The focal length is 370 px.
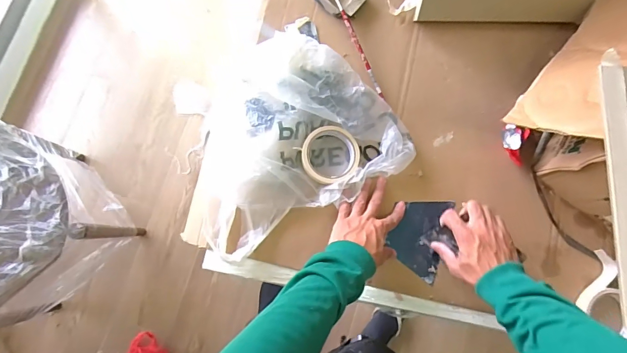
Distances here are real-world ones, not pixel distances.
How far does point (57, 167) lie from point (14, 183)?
0.328 ft

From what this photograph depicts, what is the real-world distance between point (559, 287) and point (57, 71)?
1.738 meters

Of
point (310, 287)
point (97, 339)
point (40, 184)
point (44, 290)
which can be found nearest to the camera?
point (310, 287)

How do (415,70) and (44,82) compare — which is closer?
(415,70)

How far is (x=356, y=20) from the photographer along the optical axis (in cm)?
69.3

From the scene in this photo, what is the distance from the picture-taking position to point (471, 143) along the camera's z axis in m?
0.651

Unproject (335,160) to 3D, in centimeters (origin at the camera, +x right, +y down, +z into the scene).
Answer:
(3.7, -2.7, 64.7)

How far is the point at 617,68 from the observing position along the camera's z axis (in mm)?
440

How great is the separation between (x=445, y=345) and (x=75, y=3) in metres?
1.937

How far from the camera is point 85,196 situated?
1.265m

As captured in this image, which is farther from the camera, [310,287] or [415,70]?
[415,70]

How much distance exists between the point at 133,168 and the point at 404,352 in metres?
1.193

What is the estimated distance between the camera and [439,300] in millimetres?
618

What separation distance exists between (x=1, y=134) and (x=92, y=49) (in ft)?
2.269

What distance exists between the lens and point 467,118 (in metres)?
0.664

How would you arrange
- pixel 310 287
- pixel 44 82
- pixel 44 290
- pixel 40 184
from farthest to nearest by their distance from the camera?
pixel 44 82 → pixel 44 290 → pixel 40 184 → pixel 310 287

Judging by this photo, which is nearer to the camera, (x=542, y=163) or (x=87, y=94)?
(x=542, y=163)

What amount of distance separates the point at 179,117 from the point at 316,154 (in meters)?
0.962

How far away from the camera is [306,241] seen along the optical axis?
2.018 ft

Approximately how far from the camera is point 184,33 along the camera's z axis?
5.000 ft

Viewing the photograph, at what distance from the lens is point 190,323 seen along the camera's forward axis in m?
1.300

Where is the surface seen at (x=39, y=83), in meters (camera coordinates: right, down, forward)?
(-1.042, -0.355, 1.424)

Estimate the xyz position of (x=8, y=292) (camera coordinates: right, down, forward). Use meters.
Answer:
(-0.748, 0.285, 0.920)
